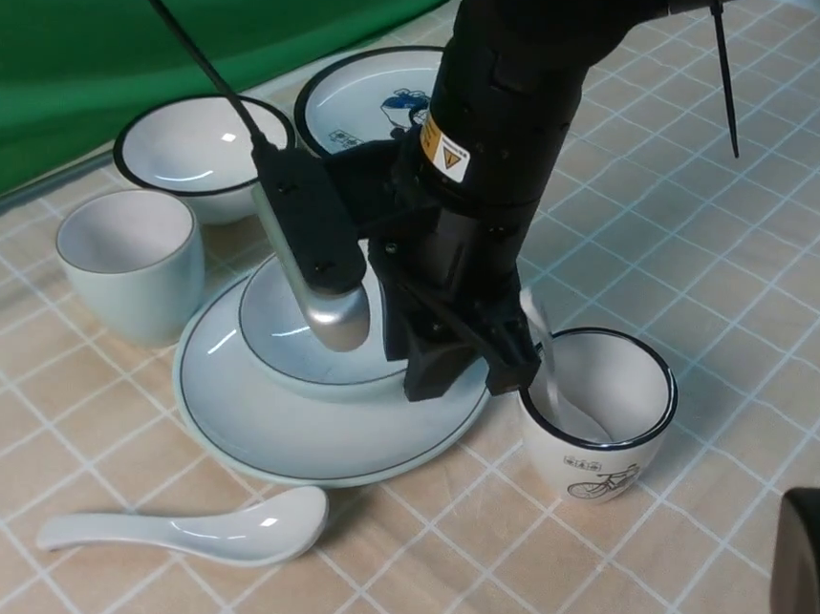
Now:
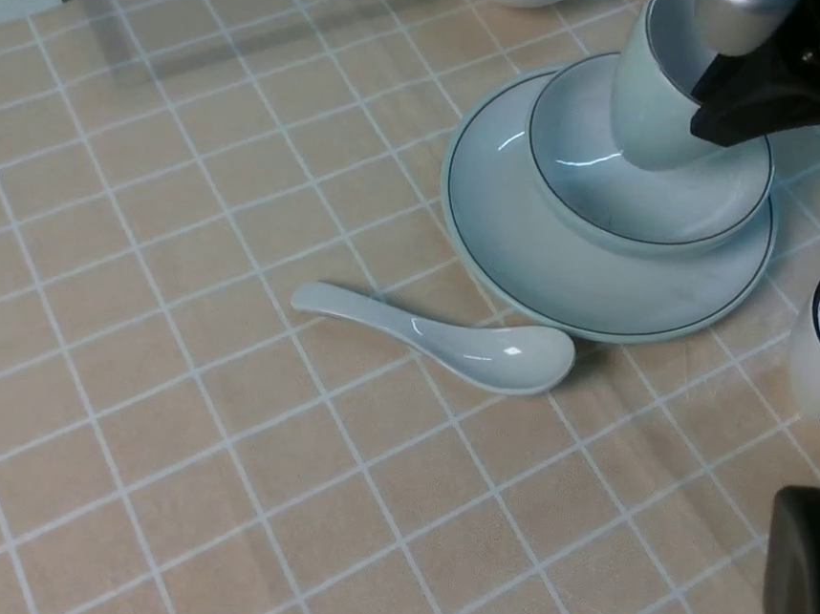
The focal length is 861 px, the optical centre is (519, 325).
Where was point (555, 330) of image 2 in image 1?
[309, 488]
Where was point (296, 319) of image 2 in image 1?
[47, 559]
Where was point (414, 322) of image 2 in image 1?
[172, 523]
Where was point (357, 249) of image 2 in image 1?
[103, 474]
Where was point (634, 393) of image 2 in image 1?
[403, 525]
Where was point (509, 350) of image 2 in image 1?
[267, 522]
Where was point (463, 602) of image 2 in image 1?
out of view
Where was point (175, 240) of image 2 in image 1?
out of view
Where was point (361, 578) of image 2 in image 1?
out of view
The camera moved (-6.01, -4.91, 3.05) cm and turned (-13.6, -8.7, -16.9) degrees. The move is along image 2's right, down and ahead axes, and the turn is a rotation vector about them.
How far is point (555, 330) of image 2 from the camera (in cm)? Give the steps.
In image 1: (309, 488)
Lens distortion: small
With the camera's turn undone = (309, 488) rotated by (13.6, 8.7, 16.9) degrees = (436, 236)
Parallax in x = 436 − 555 = -119 px
Pixels from centre = 436 − 519 = -83 px
Depth = (focal length × move right − pixels from centre × move ahead) / parallax = (861 × (-6.01) − (-83) × 3.05) / (-119) = (-5174.61 − (-253.15)) / (-119) = -4921.46 / (-119) = 41.4 cm
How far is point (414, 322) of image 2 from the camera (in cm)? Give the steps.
In image 1: (172, 523)
Lens distortion: small
With the camera's turn undone = (172, 523) rotated by (13.6, 8.7, 16.9) degrees = (308, 230)
Parallax in x = 308 − 414 = -106 px
Pixels from centre = 308 − 519 = -211 px
Depth = (focal length × move right − pixels from centre × move ahead) / parallax = (861 × (-6.01) − (-211) × 3.05) / (-106) = (-5174.61 − (-643.55)) / (-106) = -4531.06 / (-106) = 42.7 cm
